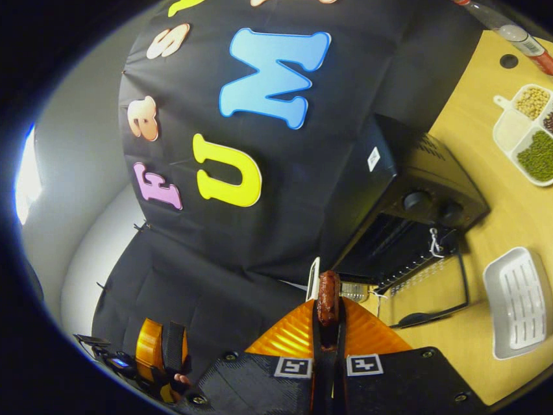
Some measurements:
Operator: Tell me the distance between the camera and the dark reddish-brown sausage at (x=328, y=297). In m, please.
Robot: 0.104 meters.
Operator: How do the oven at (x=411, y=201) and pixel (x=255, y=164) compare, which is closer to the camera?
Robot: The oven at (x=411, y=201).
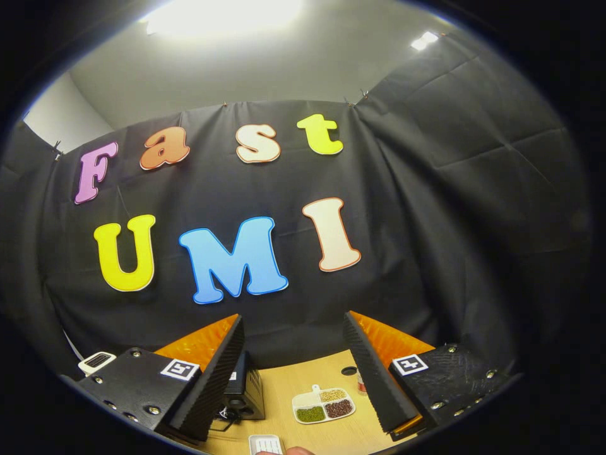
Operator: Tell me the distance between the camera and pixel (x=301, y=145). In m, please.
Robot: 0.832 meters.
Operator: How do pixel (x=415, y=117) and pixel (x=261, y=122) compare, which is closer to the camera?
Robot: Pixel (x=415, y=117).
